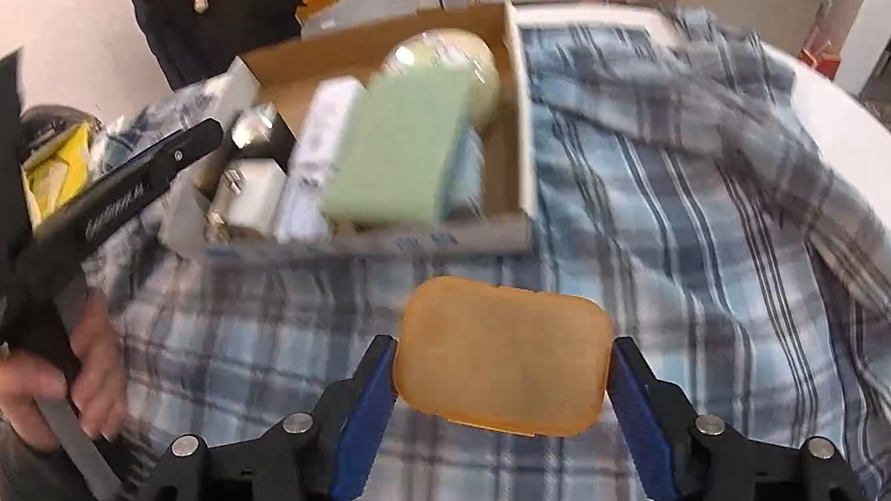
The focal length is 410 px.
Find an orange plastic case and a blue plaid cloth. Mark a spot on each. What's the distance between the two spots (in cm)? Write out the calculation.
Orange plastic case: pixel (506, 359), depth ~ 10.8 cm
Blue plaid cloth: pixel (691, 209), depth ~ 22.8 cm
Difference across the image ~ 12.5 cm
Depth difference = 22.8 - 10.8 = 12.0 cm
Distance = sqrt(difference across the image**2 + depth difference**2) = sqrt(12.5**2 + 12.0**2) = 17.3 cm
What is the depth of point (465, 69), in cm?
21.1
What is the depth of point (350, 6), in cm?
180.4
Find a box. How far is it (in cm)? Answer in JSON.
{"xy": [288, 71], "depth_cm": 30.1}
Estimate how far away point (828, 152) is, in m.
0.247
